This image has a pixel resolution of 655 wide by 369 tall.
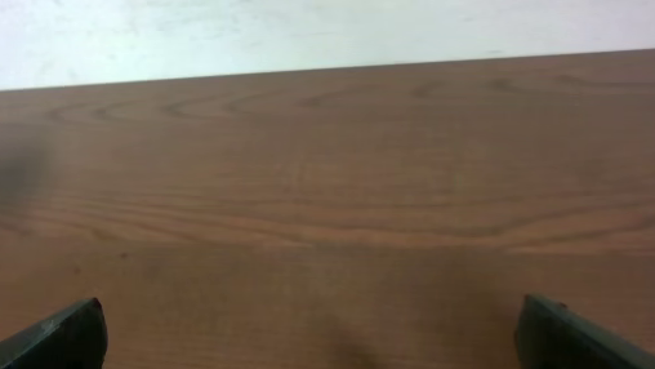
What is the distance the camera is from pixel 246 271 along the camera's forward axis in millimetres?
314

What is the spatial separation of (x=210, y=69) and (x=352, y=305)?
48.1 cm

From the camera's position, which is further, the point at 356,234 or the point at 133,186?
the point at 133,186

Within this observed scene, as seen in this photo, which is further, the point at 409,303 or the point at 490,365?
the point at 409,303

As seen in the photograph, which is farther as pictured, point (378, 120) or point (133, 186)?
point (378, 120)

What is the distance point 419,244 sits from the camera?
0.318 meters

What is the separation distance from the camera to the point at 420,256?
30.8cm

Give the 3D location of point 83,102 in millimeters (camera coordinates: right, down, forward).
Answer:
(-373, -125, 617)

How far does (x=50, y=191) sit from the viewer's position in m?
0.431

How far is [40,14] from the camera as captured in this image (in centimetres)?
61.8

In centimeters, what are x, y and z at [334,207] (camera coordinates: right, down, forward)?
(0.6, 1.9, 36.2)

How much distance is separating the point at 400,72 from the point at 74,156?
1.390 ft

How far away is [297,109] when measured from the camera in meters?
0.514

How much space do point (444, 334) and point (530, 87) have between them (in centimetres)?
35.0

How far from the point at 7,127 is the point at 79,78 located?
14.6 cm

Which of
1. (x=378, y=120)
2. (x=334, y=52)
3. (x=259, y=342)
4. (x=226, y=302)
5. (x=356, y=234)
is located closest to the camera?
(x=259, y=342)

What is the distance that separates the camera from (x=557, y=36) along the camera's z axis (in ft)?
1.782

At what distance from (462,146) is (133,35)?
510 millimetres

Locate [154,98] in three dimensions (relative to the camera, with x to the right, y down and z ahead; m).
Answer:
(-0.251, -0.124, 0.592)

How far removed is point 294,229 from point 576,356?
0.279 metres

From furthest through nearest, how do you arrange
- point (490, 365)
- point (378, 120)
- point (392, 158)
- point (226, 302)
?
point (378, 120)
point (392, 158)
point (226, 302)
point (490, 365)

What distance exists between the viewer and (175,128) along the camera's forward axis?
1.675ft

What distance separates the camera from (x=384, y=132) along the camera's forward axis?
1.473 ft
